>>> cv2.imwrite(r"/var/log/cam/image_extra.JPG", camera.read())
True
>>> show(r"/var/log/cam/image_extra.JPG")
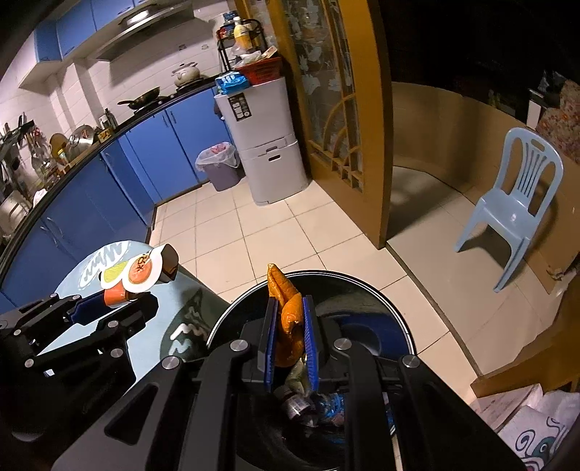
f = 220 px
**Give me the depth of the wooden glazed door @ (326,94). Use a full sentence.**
The distance from the camera to the wooden glazed door @ (326,94) is 73.5cm.

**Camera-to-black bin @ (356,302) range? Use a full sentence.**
Looking through the camera, the black bin @ (356,302) is about 23.5cm away.

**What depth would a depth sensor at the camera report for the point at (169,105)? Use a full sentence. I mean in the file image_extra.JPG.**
In camera coordinates, the point at (169,105) has a depth of 117.6cm.

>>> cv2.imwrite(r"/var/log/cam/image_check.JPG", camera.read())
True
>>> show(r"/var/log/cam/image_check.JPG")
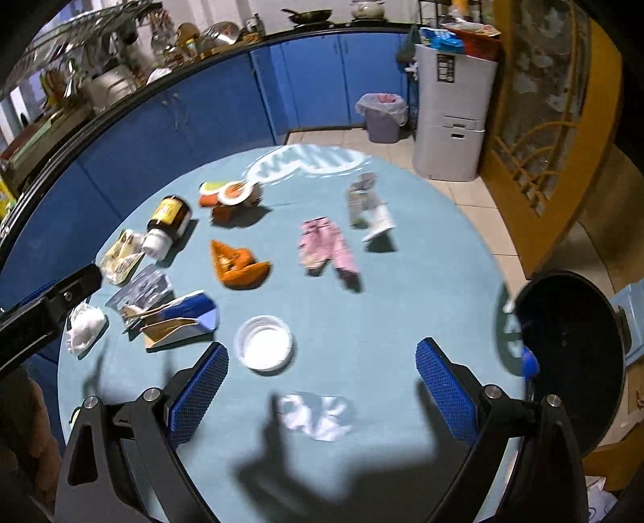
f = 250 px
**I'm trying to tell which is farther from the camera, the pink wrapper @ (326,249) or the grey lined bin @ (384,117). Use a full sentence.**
Comparing the pink wrapper @ (326,249) with the grey lined bin @ (384,117), the object at greater depth is the grey lined bin.

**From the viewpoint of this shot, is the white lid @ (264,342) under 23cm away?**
Yes

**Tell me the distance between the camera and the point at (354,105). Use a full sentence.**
The point at (354,105) lies at roughly 137.8cm from the camera.

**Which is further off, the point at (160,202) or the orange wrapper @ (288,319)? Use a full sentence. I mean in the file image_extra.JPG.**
Between the point at (160,202) and the orange wrapper @ (288,319), the greater distance from the camera belongs to the point at (160,202).

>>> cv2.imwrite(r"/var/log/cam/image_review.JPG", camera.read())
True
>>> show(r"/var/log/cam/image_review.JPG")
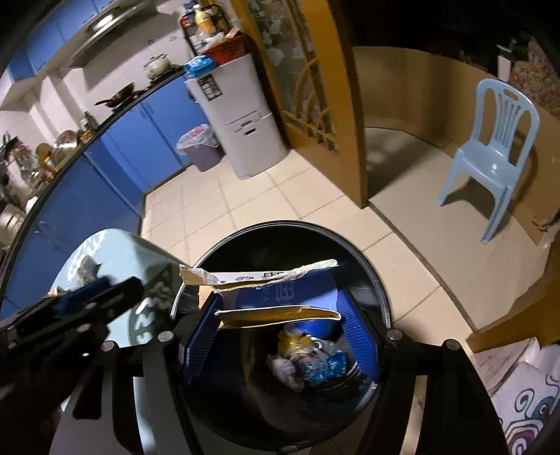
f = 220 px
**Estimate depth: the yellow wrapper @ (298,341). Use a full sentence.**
The yellow wrapper @ (298,341) is at a depth of 35.3cm.

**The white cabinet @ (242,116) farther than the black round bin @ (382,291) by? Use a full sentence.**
From the viewpoint, the white cabinet @ (242,116) is farther than the black round bin @ (382,291) by approximately 84.6cm.

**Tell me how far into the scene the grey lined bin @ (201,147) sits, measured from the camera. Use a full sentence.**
Measured from the camera, the grey lined bin @ (201,147) is 136.1cm away.

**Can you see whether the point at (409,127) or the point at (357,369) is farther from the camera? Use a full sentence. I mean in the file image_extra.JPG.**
Given the point at (409,127) and the point at (357,369), the farther one from the lens is the point at (409,127).

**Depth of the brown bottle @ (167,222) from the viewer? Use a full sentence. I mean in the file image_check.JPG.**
The brown bottle @ (167,222) lies at roughly 22.1cm from the camera.

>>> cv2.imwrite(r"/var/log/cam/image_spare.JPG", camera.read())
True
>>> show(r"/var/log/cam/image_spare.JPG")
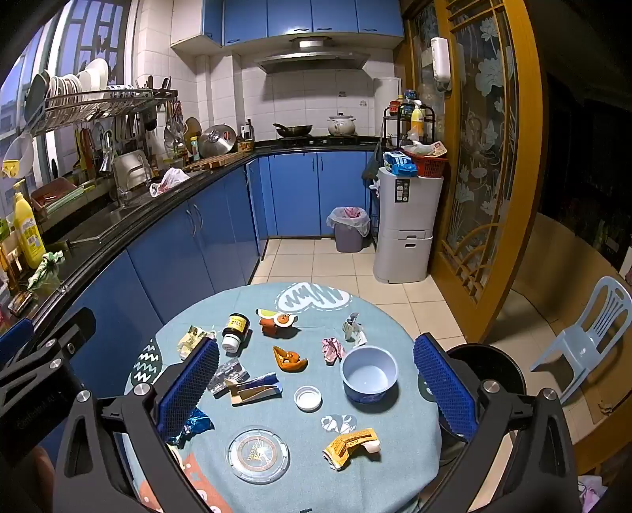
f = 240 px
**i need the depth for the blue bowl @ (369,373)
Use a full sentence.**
The distance from the camera to the blue bowl @ (369,373) is 36.5cm.

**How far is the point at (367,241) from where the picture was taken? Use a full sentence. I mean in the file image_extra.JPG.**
The z-distance from the camera to the point at (367,241) is 96.5cm.

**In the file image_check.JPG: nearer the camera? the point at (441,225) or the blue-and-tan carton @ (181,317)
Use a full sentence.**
In the depth comparison of the point at (441,225) and the blue-and-tan carton @ (181,317), the closer one is the blue-and-tan carton @ (181,317).

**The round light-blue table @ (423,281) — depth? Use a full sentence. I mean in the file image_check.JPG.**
The distance between the lens and the round light-blue table @ (423,281) is 18.4cm.

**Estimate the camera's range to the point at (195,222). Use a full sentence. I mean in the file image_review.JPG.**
Along the camera's viewing axis, the point at (195,222) is 118.8cm out.

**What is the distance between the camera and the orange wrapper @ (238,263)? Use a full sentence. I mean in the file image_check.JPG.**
From where the picture was taken, the orange wrapper @ (238,263) is about 19.5cm away.

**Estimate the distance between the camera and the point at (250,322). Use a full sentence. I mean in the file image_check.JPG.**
Measured from the camera, the point at (250,322) is 17.5cm away.

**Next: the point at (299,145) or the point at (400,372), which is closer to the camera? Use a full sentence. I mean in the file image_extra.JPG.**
Looking at the point at (299,145) and the point at (400,372), what sits nearer the lens is the point at (400,372).

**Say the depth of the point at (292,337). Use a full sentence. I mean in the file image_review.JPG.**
Seen from the camera, the point at (292,337) lies at a depth of 36.1cm.

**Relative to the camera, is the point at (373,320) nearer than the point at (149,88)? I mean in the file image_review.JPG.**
Yes

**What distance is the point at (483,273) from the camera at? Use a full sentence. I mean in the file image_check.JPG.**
The range from the camera to the point at (483,273) is 17.9cm.

